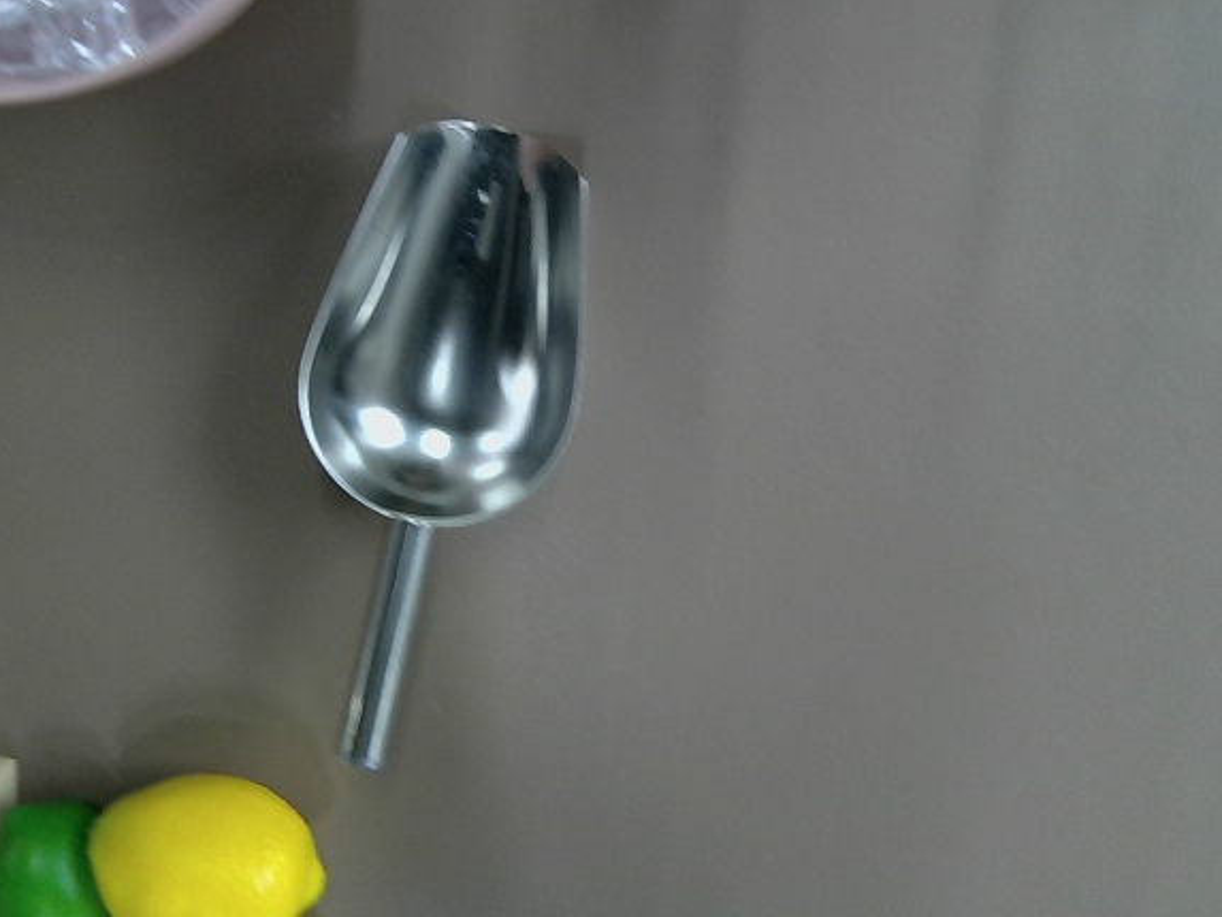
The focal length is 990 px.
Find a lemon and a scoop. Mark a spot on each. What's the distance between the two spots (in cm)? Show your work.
Lemon: at (190, 843), depth ≈ 37.4 cm
Scoop: at (438, 378), depth ≈ 35.6 cm
Difference across the image ≈ 20.0 cm
Depth difference = 37.4 - 35.6 = 1.8 cm
Straight-line distance = √(difference across the image² + depth difference²) = √(20.0² + 1.8²) = 20.1 cm
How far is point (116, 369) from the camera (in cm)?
39.0
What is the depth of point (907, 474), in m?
0.401
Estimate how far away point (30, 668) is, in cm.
41.3
